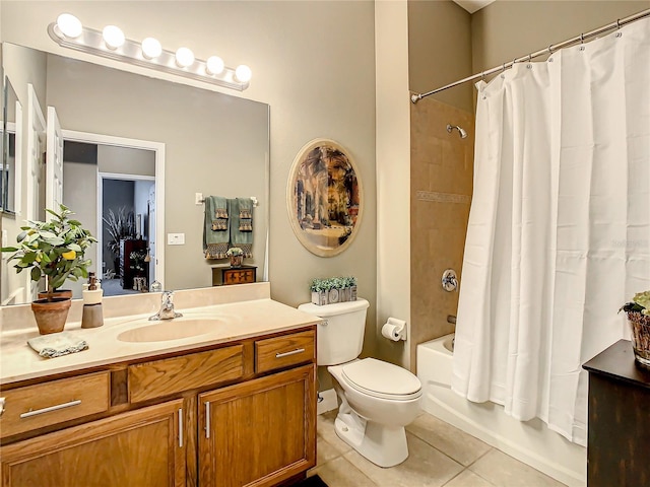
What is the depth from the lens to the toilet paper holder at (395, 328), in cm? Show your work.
Edges: (381, 329), (406, 329)
Real size across the view ≈ 17.0 cm
Apparent size = 406 − 381 = 25 px
Focal length ≈ 350 px
Distance = focal length × real size ÷ apparent size = 350 × 17.0 ÷ 25 = 238.0 cm
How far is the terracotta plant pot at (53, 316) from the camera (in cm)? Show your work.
Edges: (31, 305), (71, 305)
Real size across the view ≈ 15.1 cm
Apparent size = 71 − 31 = 40 px
Distance = focal length × real size ÷ apparent size = 350 × 15.1 ÷ 40 = 132.1 cm
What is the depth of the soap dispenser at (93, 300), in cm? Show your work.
Edges: (92, 272), (92, 328)
Real size across the view ≈ 23.3 cm
Apparent size = 328 − 272 = 56 px
Distance = focal length × real size ÷ apparent size = 350 × 23.3 ÷ 56 = 145.6 cm
